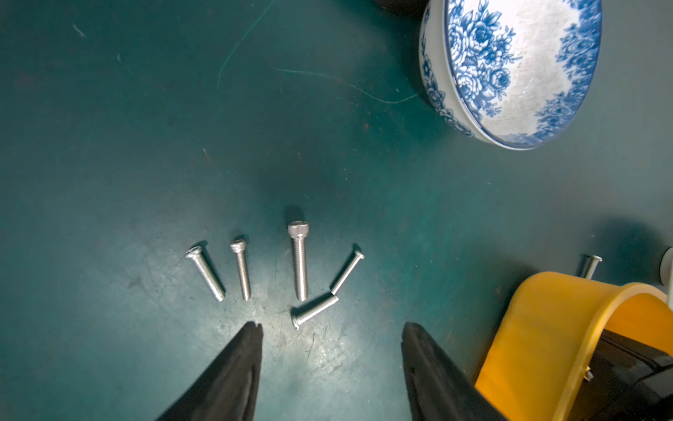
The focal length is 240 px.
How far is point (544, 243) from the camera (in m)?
0.222
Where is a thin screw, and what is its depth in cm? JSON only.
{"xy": [358, 256], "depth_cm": 16.4}
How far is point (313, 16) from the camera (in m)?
0.145
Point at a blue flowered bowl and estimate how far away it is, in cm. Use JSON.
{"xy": [508, 56], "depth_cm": 16.9}
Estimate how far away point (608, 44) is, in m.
0.230
